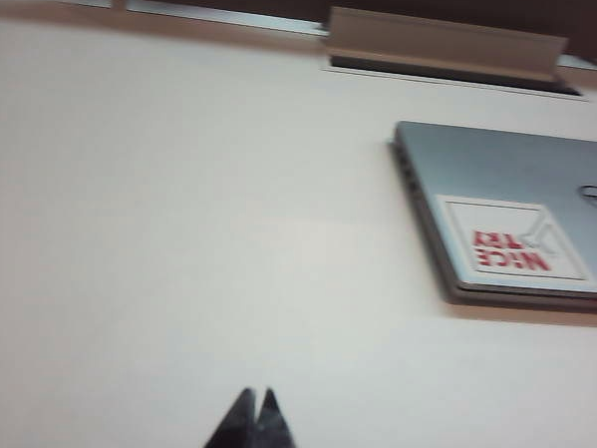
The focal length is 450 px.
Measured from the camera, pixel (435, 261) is 12.9 in away.
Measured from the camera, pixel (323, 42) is 28.7 in away.
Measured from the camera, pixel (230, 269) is 11.7 in away.
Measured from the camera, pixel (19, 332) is 9.4 in away.
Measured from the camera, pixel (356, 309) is 11.1 in away.
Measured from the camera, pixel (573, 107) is 25.0 in away.
